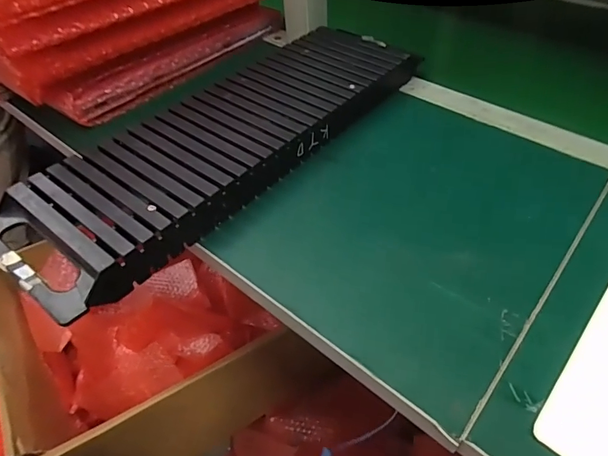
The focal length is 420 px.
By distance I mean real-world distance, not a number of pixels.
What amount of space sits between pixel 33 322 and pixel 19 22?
0.641 m

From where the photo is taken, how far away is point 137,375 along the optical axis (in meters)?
0.820

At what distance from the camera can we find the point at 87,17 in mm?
437

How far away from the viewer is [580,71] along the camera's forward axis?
0.693m

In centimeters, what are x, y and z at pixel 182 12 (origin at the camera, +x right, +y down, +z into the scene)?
(-13.8, -24.8, 50.3)

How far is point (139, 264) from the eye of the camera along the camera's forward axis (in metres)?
0.311

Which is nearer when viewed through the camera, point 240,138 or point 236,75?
point 240,138

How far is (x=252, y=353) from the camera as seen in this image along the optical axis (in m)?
0.739

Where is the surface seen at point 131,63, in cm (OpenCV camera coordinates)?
(-19.6, -18.8, 50.7)

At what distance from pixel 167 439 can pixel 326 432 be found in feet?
0.933

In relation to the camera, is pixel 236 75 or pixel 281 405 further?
pixel 281 405

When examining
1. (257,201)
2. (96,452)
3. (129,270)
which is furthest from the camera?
(96,452)

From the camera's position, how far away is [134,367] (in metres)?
0.823

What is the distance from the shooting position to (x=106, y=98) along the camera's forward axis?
486 millimetres

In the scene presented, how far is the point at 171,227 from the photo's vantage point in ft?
1.058

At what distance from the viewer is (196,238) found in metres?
0.347

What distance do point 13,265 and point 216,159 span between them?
16.4 centimetres

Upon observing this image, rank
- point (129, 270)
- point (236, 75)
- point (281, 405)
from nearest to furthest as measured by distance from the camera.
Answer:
point (129, 270)
point (236, 75)
point (281, 405)

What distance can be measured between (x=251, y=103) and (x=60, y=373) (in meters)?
0.715

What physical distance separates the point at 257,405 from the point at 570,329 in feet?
2.167

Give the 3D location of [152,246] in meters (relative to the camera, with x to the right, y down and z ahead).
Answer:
(-0.107, 0.013, 0.314)

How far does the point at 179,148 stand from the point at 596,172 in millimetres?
382

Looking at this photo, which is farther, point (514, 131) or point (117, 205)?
point (514, 131)
